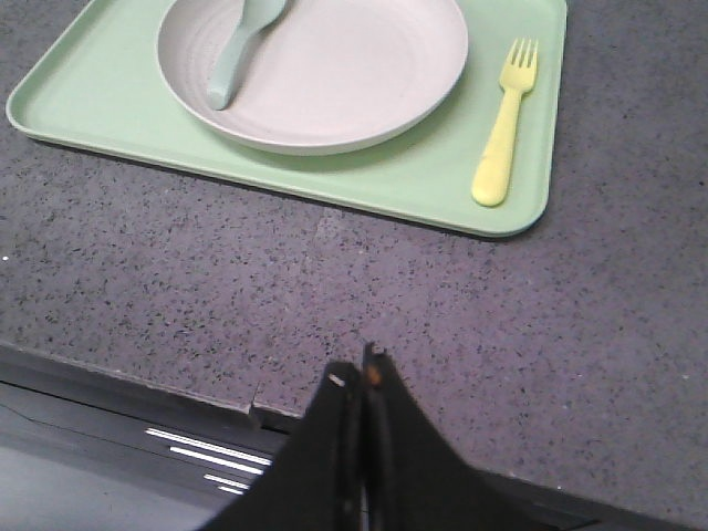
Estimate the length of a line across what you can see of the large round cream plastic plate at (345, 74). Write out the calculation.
True size ≈ 20.3 cm
Opposite edges: (164, 77), (457, 77)
Size in the image = 457 - 164 = 293 px
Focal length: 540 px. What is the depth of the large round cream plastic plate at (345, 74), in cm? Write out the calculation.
Depth = focal length * true size / size in the image = 540 * 20.3 / 293 = 37.4 cm
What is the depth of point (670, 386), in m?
0.288
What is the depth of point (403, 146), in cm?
37.7
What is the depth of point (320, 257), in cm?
33.2
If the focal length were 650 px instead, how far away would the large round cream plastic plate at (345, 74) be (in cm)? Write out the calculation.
Depth = focal length * true size / size in the image = 650 * 20.3 / 293 = 45.0 cm
